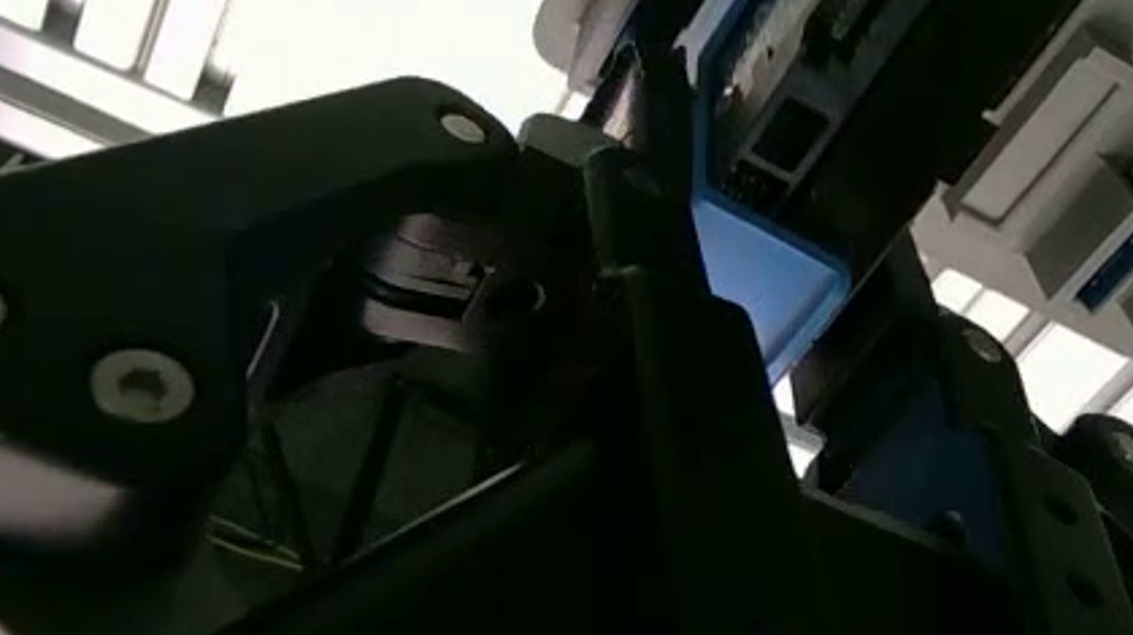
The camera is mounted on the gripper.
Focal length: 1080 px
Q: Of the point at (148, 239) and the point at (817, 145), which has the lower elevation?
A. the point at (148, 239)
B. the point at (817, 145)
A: B
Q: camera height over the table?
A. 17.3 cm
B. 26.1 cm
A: B
